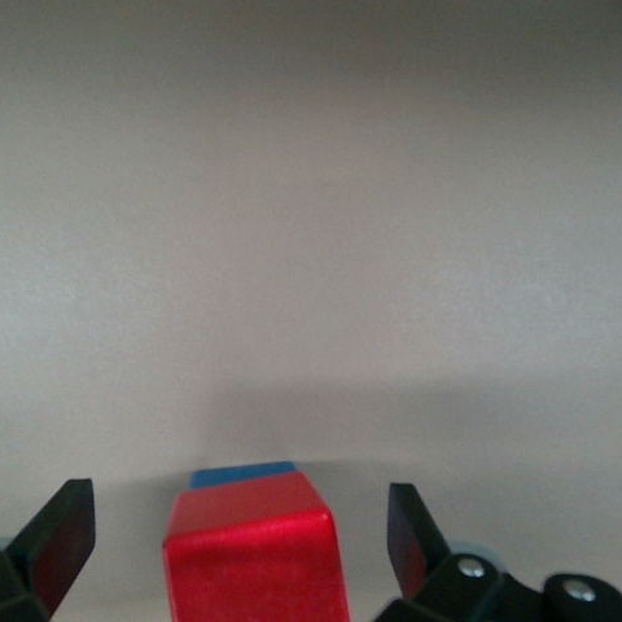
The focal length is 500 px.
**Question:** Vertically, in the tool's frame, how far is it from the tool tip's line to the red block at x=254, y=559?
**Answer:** Around 0.9 cm down, I think.

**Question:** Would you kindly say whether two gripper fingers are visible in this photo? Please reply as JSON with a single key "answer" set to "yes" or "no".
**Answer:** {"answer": "yes"}

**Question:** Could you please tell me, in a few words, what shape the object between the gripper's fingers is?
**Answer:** Roughly a cube

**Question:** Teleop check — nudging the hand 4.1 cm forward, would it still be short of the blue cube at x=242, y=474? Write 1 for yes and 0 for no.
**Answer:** 1

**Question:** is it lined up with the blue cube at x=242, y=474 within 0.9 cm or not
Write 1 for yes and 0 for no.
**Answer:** 0

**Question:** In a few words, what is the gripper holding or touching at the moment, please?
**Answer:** Nothing; its fingers are open

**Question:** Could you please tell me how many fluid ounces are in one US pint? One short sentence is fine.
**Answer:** There are 16 US fluid ounces in one US pint.

